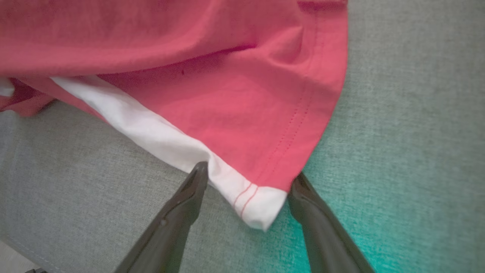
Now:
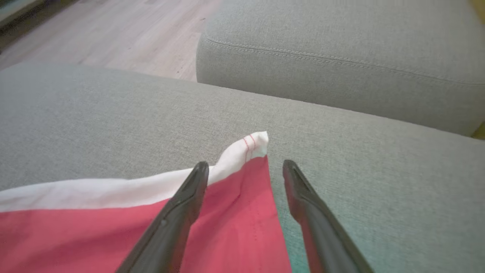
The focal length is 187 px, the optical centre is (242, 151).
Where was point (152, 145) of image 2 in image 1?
out of view
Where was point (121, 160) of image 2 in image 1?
out of view
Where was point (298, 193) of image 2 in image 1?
on the gripper
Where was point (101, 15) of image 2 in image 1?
out of view
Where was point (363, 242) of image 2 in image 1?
out of view
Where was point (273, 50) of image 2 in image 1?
out of view
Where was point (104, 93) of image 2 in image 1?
out of view
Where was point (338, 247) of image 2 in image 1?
on the gripper
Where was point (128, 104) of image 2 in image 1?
out of view
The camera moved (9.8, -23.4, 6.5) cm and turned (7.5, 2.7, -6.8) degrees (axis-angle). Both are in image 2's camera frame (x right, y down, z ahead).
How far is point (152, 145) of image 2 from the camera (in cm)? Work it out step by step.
Same point in image 1: out of view, so can't triangulate
Depth ≈ 17.5 cm
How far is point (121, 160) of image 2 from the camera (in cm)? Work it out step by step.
Same point in image 1: out of view, so can't triangulate
Depth ≈ 16.8 cm
